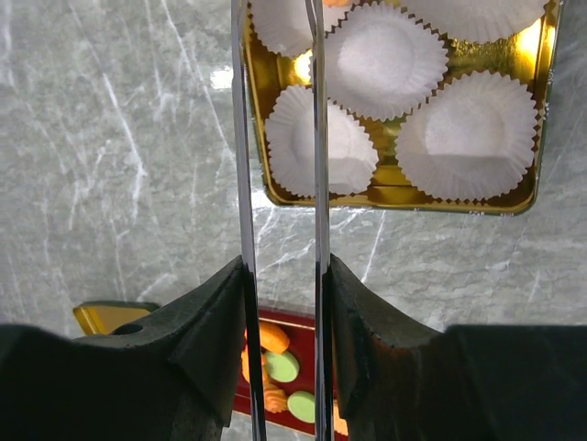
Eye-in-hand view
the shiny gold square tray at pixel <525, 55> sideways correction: Right by 5 in.
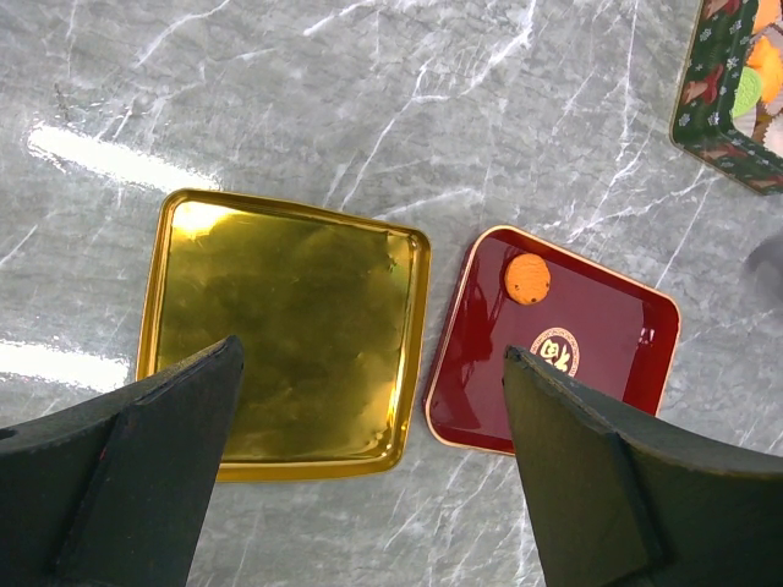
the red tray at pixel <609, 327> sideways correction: Right by 8 in.
